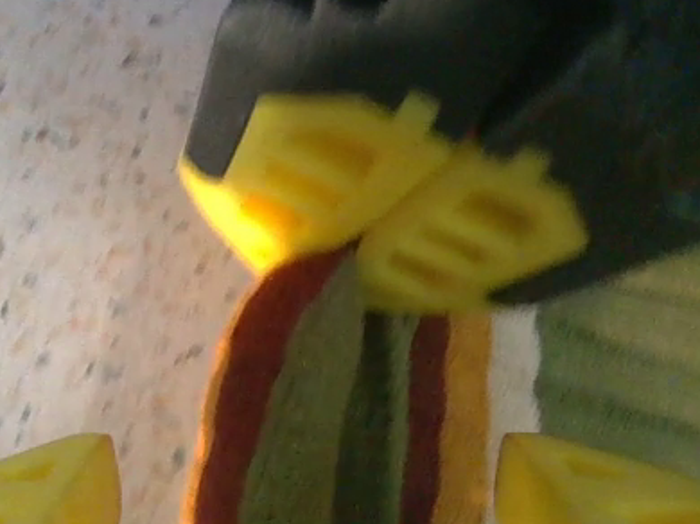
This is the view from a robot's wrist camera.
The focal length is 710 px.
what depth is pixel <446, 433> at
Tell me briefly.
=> Around 0.132 m.
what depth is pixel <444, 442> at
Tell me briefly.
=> Around 0.131 m.
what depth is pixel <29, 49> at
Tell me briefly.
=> Around 0.132 m.
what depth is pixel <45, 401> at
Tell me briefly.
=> Around 0.119 m.
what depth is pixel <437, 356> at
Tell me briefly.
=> Around 0.133 m.
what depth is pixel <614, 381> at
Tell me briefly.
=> Around 0.144 m.
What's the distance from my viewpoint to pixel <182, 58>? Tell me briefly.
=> Pixel <182, 58> sits about 0.141 m away.
